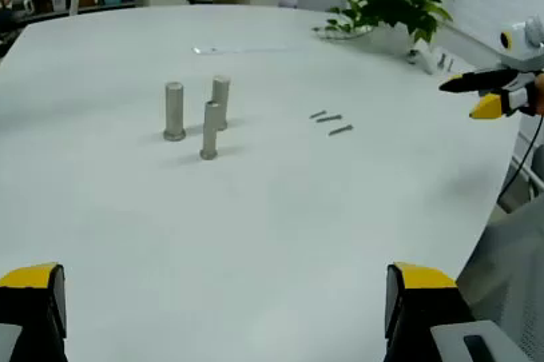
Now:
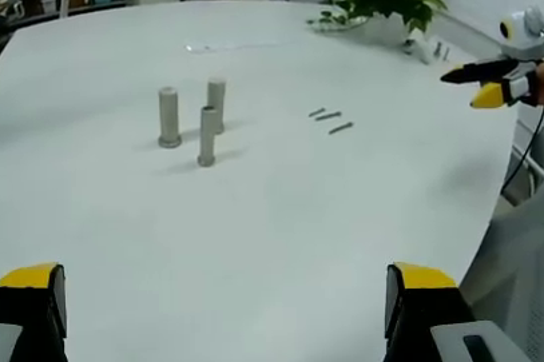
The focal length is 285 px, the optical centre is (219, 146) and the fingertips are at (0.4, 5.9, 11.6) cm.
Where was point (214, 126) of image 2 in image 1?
[217, 122]
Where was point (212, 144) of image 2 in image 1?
[215, 138]
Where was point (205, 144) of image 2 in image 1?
[207, 139]
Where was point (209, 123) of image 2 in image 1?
[212, 118]
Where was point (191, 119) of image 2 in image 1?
[196, 116]
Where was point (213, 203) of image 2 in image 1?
[213, 195]
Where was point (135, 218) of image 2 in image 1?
[137, 207]
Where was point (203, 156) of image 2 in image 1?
[206, 150]
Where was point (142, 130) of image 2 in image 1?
[147, 124]
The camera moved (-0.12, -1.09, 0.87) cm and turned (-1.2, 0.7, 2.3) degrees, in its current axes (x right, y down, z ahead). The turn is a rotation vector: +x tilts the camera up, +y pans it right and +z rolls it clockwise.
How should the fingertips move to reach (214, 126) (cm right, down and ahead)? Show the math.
In image 1: (217, 122)
Lens distortion: small
Corrected for the turn = (217, 122) rotated by (1.2, -0.7, -2.3) degrees = (212, 116)
Parallax in y = 116 - 126 = -10 px
Pixels from centre = 116 - 146 = -30 px
Depth = (focal length * move down - pixels from centre * move ahead) / parallax = (285 * (-1.09) - (-30) * 0.87) / (-10) = (-310.65 - (-26.1)) / (-10) = -284.55 / (-10) = 28.5 cm
Right of the camera = (x - centre x) * depth / focal length = (214 - 219) * 28.5 / 285 = -0.5 cm
Down from the camera = (y - centre y) * depth / focal length = (126 - 146) * 28.5 / 285 = -2.0 cm
From the fingertips = (right, down, depth) - fingertips = (-0.5, -2.0, 28.5) - (0.4, 5.9, 11.6) = (-0.9, -7.9, 16.9) cm
Between the fingers? no
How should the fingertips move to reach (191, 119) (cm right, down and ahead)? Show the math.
In image 1: (196, 116)
Lens distortion: small
Corrected for the turn = (196, 116) rotated by (1.2, -0.7, -2.3) degrees = (191, 111)
Parallax in y = 111 - 119 = -8 px, too small to triangulate
Depth by eye ≈ 35.9 cm
Right of the camera = (x - centre x) * depth / focal length = (191 - 219) * 35.9 / 285 = -3.5 cm
Down from the camera = (y - centre y) * depth / focal length = (119 - 146) * 35.9 / 285 = -3.4 cm
From the fingertips = (right, down, depth) - fingertips = (-3.5, -3.4, 35.9) - (0.4, 5.9, 11.6) = (-3.9, -9.3, 24.3) cm
Between the fingers? no
